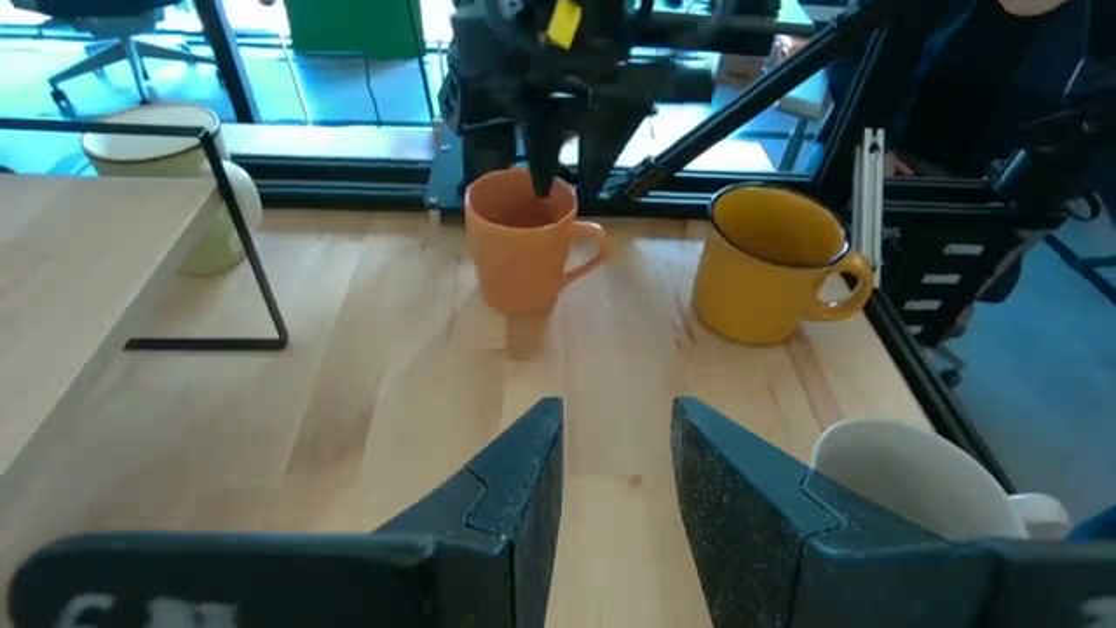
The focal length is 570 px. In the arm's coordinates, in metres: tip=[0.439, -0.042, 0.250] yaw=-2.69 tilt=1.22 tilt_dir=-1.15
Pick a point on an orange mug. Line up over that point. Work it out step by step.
Orange mug: pixel (522, 239)
Spot straight below the gripper: below the image
Error right in the image ≈ -0.032 m
Error up in the image ≈ 0.289 m
Image right, in the arm's axes = (cos(yaw), sin(yaw)) = (cos(-2.69), sin(-2.69)) = (-0.900, -0.436)
Image up, in the arm's axes = (-sin(yaw), cos(yaw)) = (0.436, -0.900)
Move = error right × image right + error up × image up = -0.032 × (-0.900, -0.436) + 0.289 × (0.436, -0.900) = (0.155, -0.246) m
New position = tip + move = (0.439, -0.042) + (0.155, -0.246) = (0.594, -0.288) m
Distance to move = √(0.155² + (-0.246)²) = 0.291 m
Lined up before moving (within 0.02 m)? 0.291 ≥ 0.02, so no
